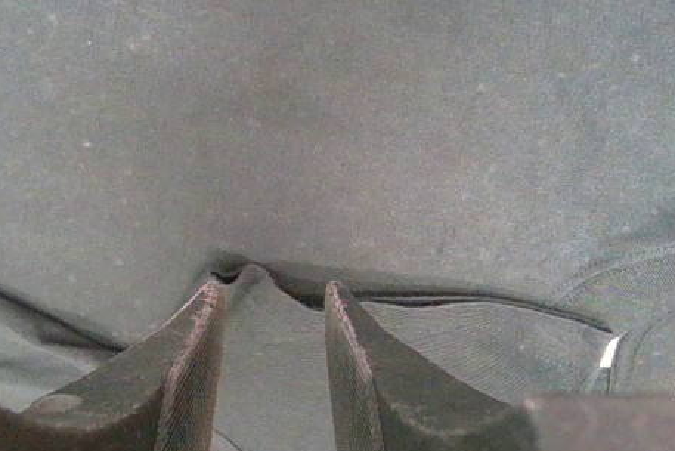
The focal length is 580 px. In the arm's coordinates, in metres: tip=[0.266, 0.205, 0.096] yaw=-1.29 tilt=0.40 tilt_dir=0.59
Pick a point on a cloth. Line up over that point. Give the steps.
Cloth: at (278, 51)
Going straight down, the gripper lands at: (303, 167)
Gap right in the image ≈ -0.009 m
Gap up in the image ≈ 0.044 m
Image right, in the arm's axes = (cos(yaw), sin(yaw)) = (cos(-1.29), sin(-1.29)) = (0.277, -0.961)
Image up, in the arm's axes = (-sin(yaw), cos(yaw)) = (0.961, 0.277)
Move = gap right × image right + gap up × image up = -0.009 × (0.277, -0.961) + 0.044 × (0.961, 0.277) = (0.040, 0.021) m
New position = tip + move = (0.266, 0.205) + (0.040, 0.021) = (0.306, 0.226) m
Distance to move = √(0.040² + 0.021²) = 0.045 m
Lined up to begin with (within 0.02 m)? 0.045 ≥ 0.02, so no
